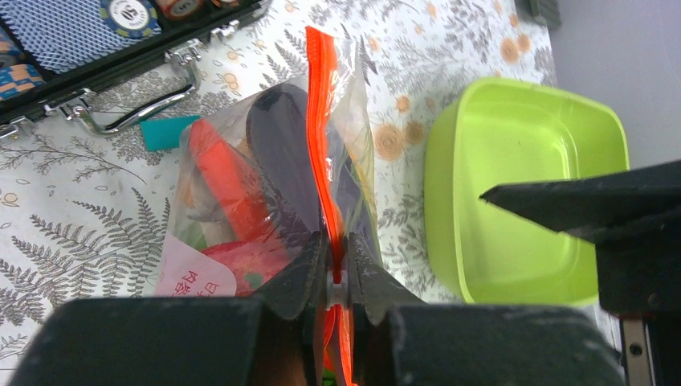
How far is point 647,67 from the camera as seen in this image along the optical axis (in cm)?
51.7

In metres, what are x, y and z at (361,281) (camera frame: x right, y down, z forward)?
(0.005, 0.022, 0.091)

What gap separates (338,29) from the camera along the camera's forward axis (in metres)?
0.40

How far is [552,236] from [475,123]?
234 millimetres

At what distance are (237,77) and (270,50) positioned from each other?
0.05 metres

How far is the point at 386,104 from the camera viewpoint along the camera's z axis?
0.43 meters

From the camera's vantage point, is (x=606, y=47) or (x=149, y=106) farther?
(x=606, y=47)

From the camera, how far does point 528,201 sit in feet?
0.56

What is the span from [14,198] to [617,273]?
412 millimetres

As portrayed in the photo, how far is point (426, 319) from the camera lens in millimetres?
33

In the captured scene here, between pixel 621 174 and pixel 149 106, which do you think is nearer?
pixel 621 174

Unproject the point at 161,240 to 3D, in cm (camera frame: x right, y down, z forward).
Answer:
(-16.3, 3.9, 31.1)

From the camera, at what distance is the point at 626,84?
1.782ft

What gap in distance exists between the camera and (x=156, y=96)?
0.31m

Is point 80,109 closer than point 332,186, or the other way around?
point 332,186

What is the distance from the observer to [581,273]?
0.52m

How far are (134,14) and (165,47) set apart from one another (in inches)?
1.47

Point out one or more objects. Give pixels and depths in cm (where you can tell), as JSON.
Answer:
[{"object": "zipper", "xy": [320, 153], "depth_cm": 13.2}, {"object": "zip-top bag", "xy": [363, 121]}]
